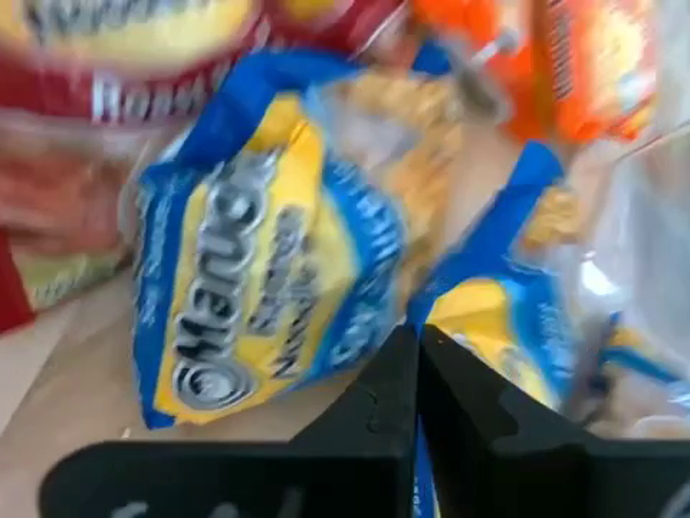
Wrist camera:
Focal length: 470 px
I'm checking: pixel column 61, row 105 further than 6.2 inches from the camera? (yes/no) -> No
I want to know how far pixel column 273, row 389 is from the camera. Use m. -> Approx. 0.140 meters
